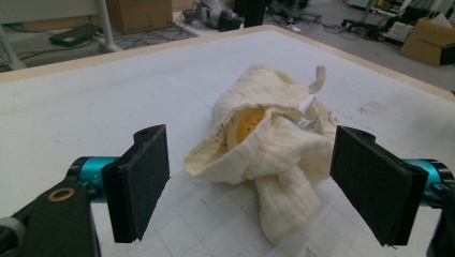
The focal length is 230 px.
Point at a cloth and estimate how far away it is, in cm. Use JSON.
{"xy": [257, 148], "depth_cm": 16.1}
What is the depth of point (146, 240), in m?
0.153
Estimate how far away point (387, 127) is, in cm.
28.5
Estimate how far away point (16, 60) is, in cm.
138.8
